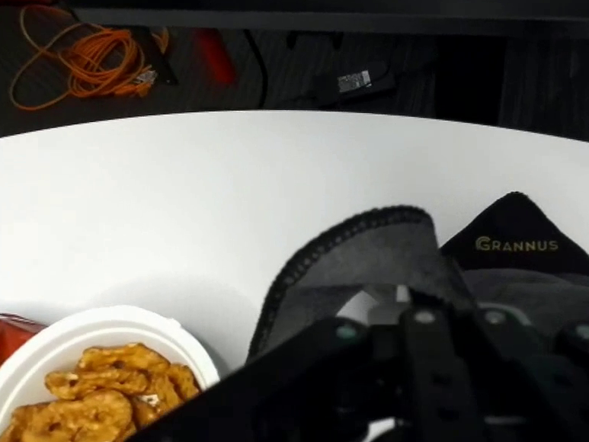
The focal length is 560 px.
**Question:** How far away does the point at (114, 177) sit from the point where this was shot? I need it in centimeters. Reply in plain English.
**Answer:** About 46.7 centimetres.

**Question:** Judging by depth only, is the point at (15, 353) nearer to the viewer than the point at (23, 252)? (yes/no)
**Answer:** yes

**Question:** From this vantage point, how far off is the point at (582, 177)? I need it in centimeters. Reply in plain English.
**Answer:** About 38.1 centimetres.

